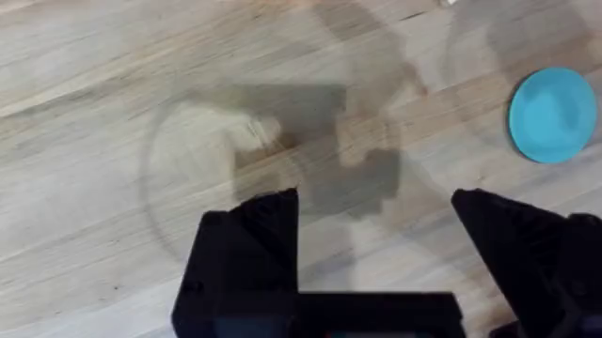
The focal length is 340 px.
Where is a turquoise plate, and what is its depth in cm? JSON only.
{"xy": [555, 115], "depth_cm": 41.5}
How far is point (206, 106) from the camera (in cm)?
37.4
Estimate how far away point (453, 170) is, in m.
0.414
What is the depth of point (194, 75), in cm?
36.9
